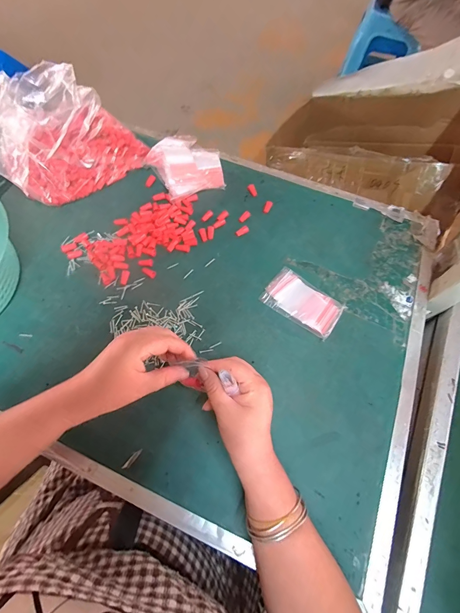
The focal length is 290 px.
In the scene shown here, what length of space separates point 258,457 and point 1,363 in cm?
38.5

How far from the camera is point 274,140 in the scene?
1.11 meters

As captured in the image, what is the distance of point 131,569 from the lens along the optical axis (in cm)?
25.9

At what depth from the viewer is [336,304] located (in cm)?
45.1

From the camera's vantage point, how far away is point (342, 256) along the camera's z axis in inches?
19.92

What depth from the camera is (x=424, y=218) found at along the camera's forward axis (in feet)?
1.77

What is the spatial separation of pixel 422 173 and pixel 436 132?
1.196 feet

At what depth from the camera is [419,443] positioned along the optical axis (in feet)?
1.27

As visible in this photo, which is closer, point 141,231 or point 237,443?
point 237,443

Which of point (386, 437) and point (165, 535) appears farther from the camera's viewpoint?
point (386, 437)

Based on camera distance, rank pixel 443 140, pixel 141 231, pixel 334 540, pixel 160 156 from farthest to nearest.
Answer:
pixel 443 140, pixel 160 156, pixel 141 231, pixel 334 540

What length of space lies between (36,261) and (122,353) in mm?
328

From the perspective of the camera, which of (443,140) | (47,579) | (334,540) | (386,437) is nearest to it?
(47,579)

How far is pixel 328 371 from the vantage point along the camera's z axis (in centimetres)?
41.5

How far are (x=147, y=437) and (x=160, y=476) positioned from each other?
4.9 cm

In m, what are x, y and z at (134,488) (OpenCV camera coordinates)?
(-0.115, 0.220, 0.354)

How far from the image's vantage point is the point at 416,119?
3.496 feet

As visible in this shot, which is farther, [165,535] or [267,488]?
[165,535]

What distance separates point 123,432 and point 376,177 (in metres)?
0.97

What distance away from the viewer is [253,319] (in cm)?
45.0

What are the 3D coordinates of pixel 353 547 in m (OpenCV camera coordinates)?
(0.140, 0.274, 0.333)

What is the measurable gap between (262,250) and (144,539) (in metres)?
0.42

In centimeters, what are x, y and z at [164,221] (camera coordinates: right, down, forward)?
(-11.5, -15.1, 51.7)
